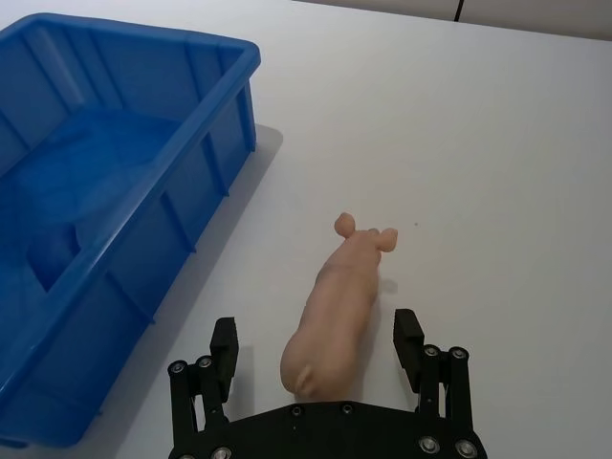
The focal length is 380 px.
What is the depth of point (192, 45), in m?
0.246
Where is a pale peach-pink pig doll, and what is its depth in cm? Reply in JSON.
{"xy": [321, 351], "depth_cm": 14.5}
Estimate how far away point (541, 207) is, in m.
0.254
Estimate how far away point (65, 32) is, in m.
0.268
